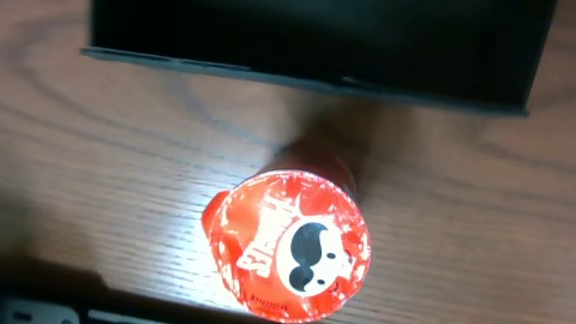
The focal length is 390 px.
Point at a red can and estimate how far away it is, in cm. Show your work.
Position in the image: (285, 227)
Opposite edges: (266, 168), (318, 318)
Size in the image = √((318 − 266)² + (318 − 168)²) = 159 px
Physical size ≈ 7.1 cm
Distance = focal length × physical size / size in the image = 390 × 7.1 / 159 = 17.4 cm
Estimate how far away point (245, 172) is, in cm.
26.4
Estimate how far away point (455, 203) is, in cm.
25.3
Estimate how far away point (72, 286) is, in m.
0.304
